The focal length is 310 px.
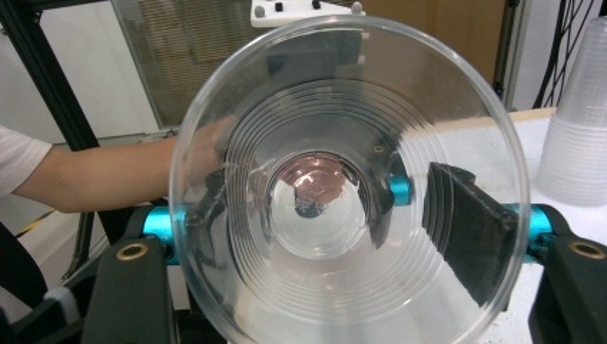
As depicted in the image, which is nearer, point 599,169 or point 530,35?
point 599,169

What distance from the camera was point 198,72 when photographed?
2.371 m

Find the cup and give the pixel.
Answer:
[351,194]

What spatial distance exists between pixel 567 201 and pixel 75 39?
273.2 cm

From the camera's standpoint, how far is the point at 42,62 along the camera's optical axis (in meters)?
1.127

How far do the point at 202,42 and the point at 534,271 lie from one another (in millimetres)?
2451

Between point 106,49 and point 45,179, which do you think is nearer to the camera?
point 45,179

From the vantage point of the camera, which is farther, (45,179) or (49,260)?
(49,260)

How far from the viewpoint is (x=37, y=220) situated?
1.623 metres

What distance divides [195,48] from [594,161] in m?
2.443

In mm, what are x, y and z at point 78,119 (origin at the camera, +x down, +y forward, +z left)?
(-212, 1260, 918)

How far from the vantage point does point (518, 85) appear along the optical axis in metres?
1.914

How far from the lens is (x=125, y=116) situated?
7.961 feet

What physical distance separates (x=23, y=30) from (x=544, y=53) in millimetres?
2426

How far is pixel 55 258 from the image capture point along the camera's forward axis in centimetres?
133.3

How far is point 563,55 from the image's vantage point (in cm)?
118.8

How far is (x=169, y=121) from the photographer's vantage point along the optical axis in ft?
8.313

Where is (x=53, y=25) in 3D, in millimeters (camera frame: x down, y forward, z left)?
(-971, 2050, 1654)
